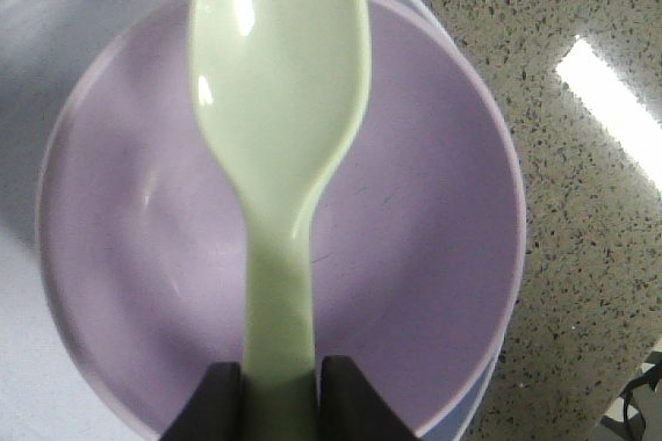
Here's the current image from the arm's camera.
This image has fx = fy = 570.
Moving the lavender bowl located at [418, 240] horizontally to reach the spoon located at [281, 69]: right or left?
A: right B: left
B
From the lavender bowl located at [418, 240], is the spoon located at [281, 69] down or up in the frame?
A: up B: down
A
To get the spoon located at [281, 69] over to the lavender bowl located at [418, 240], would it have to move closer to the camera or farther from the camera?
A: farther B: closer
A
